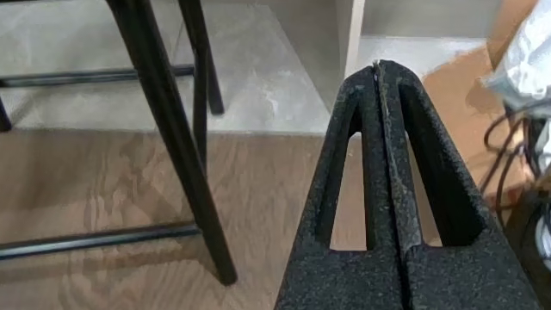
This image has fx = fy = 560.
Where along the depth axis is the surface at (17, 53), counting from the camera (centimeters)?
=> Estimated at 123.3 centimeters.
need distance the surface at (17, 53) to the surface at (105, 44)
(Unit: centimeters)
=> Around 18.1 centimeters.
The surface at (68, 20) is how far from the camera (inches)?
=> Its depth is about 51.3 inches.
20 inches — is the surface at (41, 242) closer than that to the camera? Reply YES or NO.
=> NO
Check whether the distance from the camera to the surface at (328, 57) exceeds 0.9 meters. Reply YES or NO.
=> YES
